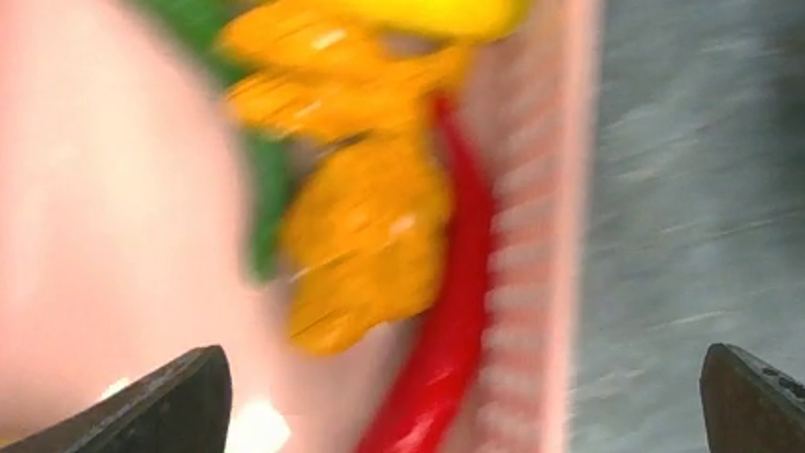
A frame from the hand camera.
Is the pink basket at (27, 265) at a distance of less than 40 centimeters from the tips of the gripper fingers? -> Yes.
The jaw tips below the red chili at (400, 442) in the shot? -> No.
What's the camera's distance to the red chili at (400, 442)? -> Estimated at 29.6 centimeters.
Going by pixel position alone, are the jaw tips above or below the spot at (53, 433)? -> In the picture, the jaw tips are above the spot at (53, 433).
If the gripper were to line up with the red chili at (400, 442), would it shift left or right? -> Left for the red chili at (400, 442).
